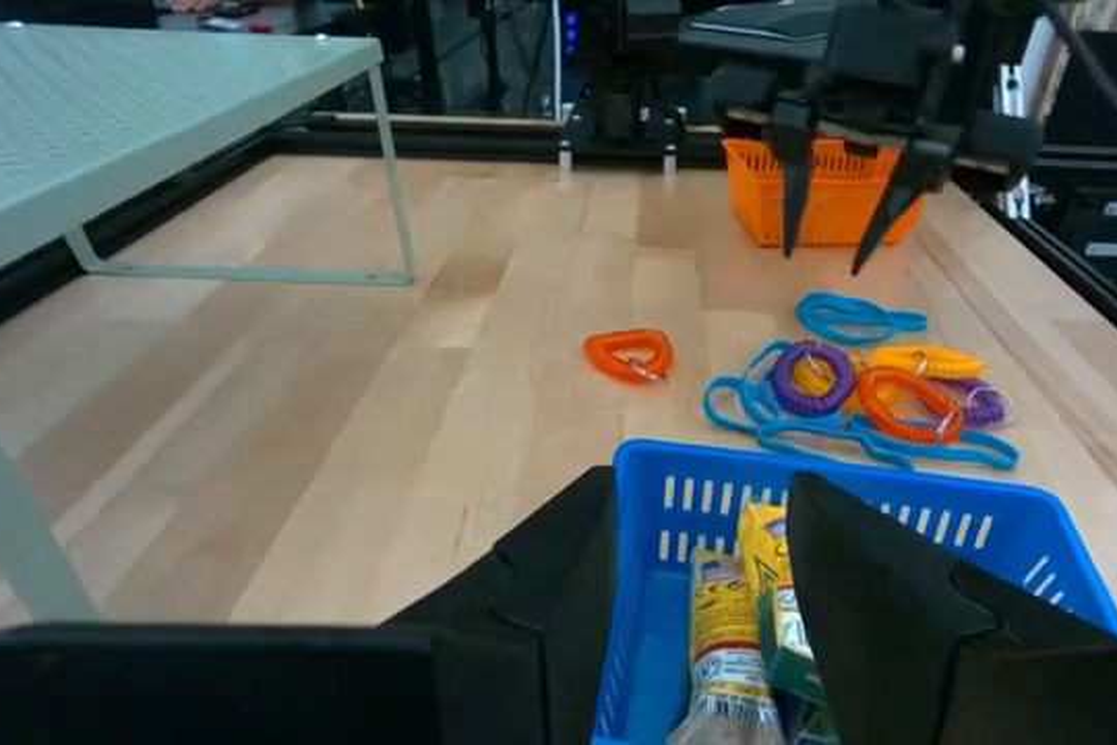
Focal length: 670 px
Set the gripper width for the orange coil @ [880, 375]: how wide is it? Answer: ~54 millimetres.
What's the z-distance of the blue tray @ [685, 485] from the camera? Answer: ~248 millimetres.
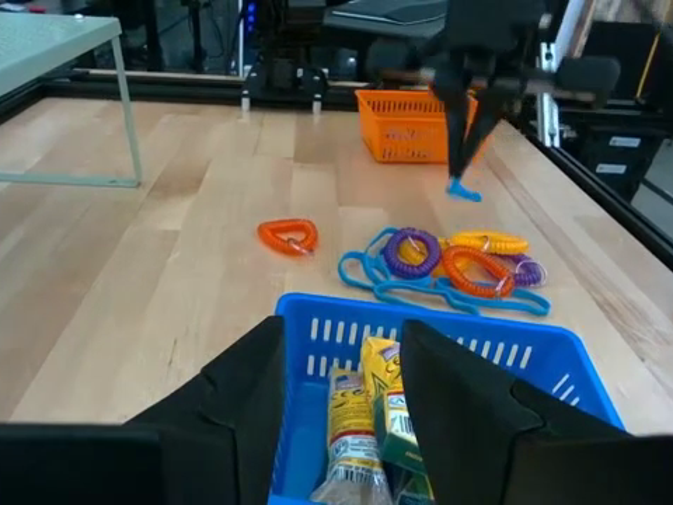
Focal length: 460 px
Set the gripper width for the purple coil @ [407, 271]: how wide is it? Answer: ~44 millimetres.
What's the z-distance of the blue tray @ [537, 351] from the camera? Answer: ~247 millimetres.
